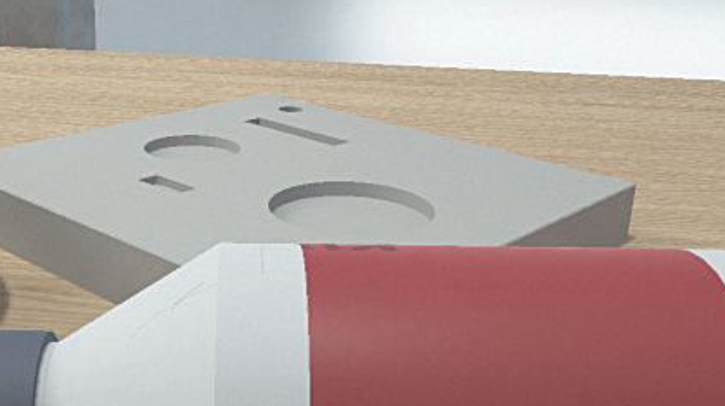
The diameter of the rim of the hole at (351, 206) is 0.05 m.
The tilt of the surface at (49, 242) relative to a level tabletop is 90 degrees.
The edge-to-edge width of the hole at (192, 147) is 0.03 m.
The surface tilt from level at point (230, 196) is 0 degrees.
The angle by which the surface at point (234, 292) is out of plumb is 69 degrees.
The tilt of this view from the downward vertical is 71 degrees.
